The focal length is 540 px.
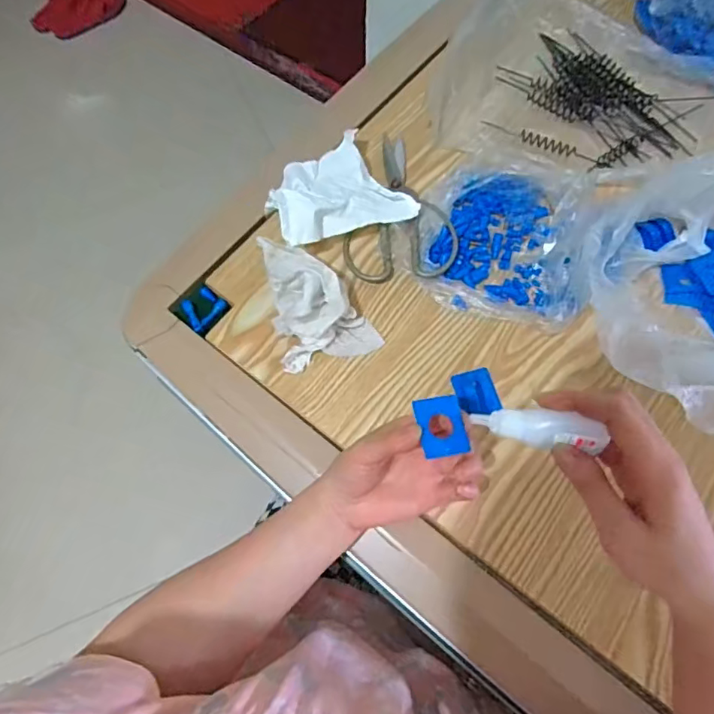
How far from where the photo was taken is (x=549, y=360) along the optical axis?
49.2 cm

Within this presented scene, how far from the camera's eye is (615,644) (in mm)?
405

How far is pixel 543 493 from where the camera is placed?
0.447 metres

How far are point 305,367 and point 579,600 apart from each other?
292mm

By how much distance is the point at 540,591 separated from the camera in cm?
42.0

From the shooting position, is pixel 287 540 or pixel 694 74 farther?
pixel 694 74

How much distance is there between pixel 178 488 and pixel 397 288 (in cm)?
35.0

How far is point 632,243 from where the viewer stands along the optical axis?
499 millimetres

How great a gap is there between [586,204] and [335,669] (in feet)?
1.444

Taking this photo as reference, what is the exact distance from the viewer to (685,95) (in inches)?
23.23

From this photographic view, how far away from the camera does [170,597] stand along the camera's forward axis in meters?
0.389

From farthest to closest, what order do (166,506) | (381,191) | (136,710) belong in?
(166,506), (381,191), (136,710)

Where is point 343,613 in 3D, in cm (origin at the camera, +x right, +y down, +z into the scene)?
(-1.4, 26.1, 55.1)

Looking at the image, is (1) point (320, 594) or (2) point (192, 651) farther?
(1) point (320, 594)

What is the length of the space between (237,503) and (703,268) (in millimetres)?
566

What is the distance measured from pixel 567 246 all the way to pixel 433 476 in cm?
24.6

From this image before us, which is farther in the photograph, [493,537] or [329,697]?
[493,537]

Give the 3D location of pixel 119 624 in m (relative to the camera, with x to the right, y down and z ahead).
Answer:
(-0.170, 0.191, 0.386)

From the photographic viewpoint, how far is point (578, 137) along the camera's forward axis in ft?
1.920

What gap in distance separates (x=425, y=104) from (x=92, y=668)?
596 millimetres

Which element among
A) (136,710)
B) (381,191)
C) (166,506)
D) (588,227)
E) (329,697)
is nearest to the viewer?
(136,710)

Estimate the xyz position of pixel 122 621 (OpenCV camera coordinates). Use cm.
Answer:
(-16.7, 18.9, 38.6)

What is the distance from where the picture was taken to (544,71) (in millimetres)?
626
